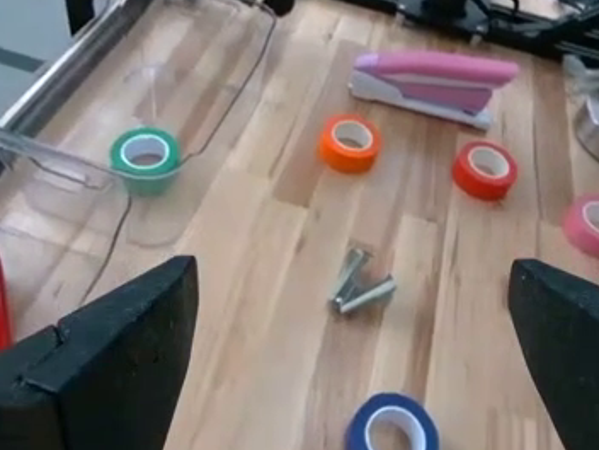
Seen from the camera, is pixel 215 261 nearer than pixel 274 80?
Yes

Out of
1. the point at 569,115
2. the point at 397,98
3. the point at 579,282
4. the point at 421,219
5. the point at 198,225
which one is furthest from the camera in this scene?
the point at 569,115

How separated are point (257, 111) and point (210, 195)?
131 millimetres

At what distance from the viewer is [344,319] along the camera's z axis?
45.9cm

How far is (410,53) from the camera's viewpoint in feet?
1.97

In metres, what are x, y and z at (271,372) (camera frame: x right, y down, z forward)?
(-0.021, 0.111, 0.424)

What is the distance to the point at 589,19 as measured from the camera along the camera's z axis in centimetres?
70.0

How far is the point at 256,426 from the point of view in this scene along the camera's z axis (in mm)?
398

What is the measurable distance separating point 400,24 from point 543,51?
0.20m

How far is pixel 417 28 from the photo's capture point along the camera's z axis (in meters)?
0.75

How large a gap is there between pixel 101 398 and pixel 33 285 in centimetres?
41.8

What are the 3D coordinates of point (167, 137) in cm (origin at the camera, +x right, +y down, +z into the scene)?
(-12.4, -8.3, 51.7)

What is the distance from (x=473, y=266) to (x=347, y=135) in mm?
182

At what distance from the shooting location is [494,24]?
740 millimetres

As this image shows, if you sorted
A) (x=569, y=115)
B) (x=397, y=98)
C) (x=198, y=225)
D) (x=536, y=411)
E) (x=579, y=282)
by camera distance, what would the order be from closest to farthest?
(x=579, y=282) → (x=536, y=411) → (x=198, y=225) → (x=397, y=98) → (x=569, y=115)

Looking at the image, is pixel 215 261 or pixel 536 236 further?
pixel 536 236

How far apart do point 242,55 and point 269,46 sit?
0.04m

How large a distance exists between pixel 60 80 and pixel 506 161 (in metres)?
0.47

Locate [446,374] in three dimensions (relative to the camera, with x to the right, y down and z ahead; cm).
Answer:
(11.7, 11.8, 44.2)

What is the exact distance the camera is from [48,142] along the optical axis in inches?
20.86

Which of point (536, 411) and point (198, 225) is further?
point (198, 225)

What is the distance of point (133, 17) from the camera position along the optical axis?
0.66 metres

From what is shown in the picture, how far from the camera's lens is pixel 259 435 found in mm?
395
